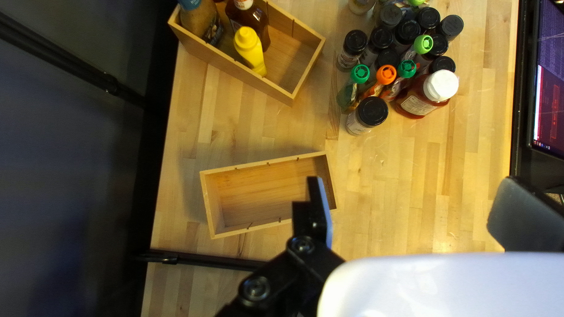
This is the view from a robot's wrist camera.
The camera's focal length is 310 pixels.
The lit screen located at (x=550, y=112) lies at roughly 0.705 m from the camera.
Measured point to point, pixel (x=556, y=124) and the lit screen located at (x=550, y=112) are 0.043 m apart.
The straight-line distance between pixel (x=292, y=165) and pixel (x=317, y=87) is 0.185 m.
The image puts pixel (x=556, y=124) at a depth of 0.721 m.
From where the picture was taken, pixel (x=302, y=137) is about 0.687 m away.
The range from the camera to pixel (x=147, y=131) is 0.890 m.
